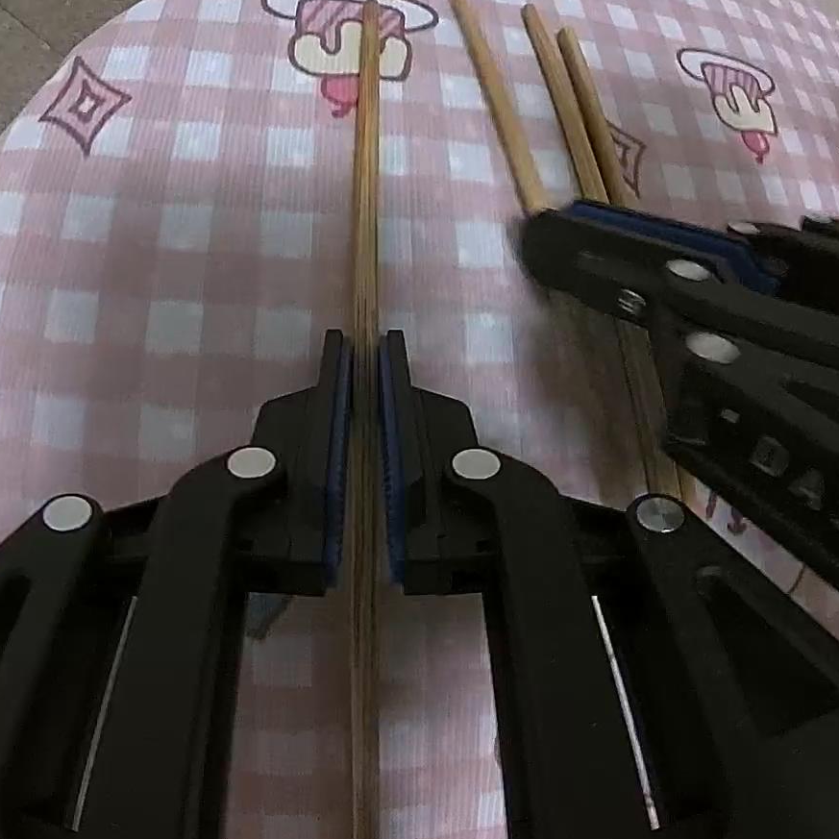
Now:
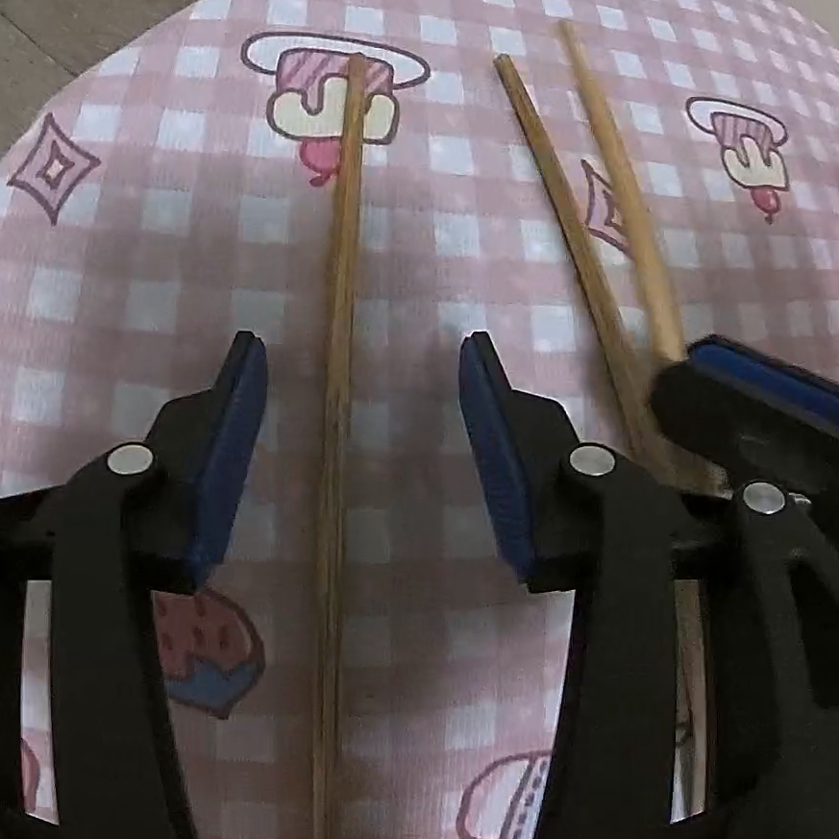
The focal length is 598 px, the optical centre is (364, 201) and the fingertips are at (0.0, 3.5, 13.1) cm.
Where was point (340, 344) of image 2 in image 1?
[366, 257]
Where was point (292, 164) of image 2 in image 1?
[314, 98]
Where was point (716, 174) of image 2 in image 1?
[708, 117]
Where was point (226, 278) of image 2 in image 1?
[255, 201]
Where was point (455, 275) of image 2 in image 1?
[470, 197]
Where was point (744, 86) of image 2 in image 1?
[732, 41]
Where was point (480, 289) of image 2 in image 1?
[493, 210]
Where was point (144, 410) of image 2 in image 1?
[177, 329]
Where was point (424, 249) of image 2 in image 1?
[440, 173]
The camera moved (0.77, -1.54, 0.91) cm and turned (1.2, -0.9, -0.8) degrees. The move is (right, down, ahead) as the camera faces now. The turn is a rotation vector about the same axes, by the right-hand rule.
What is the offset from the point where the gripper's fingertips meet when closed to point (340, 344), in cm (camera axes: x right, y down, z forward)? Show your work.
Same point in image 1: (366, 257)
Lens distortion: small
With the camera's turn undone = (366, 257) rotated by (-1.2, 0.9, 0.8) degrees = (375, 270)
Shift in y = 270 - 344 = -74 px
Pixels from centre = 270 - 201 = 69 px
Depth = (focal length · move down - pixels from centre · move ahead) / shift = (598 · (-1.54) - 69 · 0.91) / (-74) = (-920.92 - 62.79) / (-74) = -983.71 / (-74) = 13.3 cm
Right of the camera = (x - centre x) · depth / focal length = (340 - 364) · 13.3 / 598 = -0.5 cm
Down from the camera = (y - centre y) · depth / focal length = (344 - 201) · 13.3 / 598 = 3.2 cm
From the fingertips = (right, down, depth) - fingertips = (-0.5, 3.2, 13.3) - (0.0, 3.5, 13.1) = (-0.5, -0.3, 0.2) cm
Would the fingertips close on that exact spot? yes
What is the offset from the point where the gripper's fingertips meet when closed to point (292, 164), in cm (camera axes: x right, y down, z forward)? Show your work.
Same point in image 1: (314, 98)
Lens distortion: small
With the camera's turn undone = (314, 98) rotated by (-1.2, 0.9, 0.8) degrees = (325, 110)
Shift in y = 110 - 164 = -54 px
Pixels from centre = 110 - 201 = -91 px
Depth = (focal length · move down - pixels from centre · move ahead) / shift = (598 · (-1.54) - (-91) · 0.91) / (-54) = (-920.92 - (-82.81)) / (-54) = -838.11 / (-54) = 15.5 cm
Right of the camera = (x - centre x) · depth / focal length = (292 - 364) · 15.5 / 598 = -1.9 cm
Down from the camera = (y - centre y) · depth / focal length = (164 - 201) · 15.5 / 598 = -1.0 cm
From the fingertips = (right, down, depth) - fingertips = (-1.9, -1.0, 15.5) - (0.0, 3.5, 13.1) = (-1.9, -4.5, 2.4) cm
Would the fingertips close on that exact spot? no
